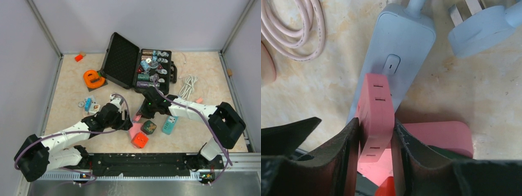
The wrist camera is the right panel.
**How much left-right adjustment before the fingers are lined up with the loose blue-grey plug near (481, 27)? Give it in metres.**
Right: 0.061 metres

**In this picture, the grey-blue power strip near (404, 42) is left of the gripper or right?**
Right

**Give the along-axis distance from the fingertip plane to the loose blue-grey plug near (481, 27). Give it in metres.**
~0.016 metres

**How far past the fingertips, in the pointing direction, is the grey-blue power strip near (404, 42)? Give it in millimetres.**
~31 millimetres

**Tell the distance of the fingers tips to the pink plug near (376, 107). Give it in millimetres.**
~35 millimetres

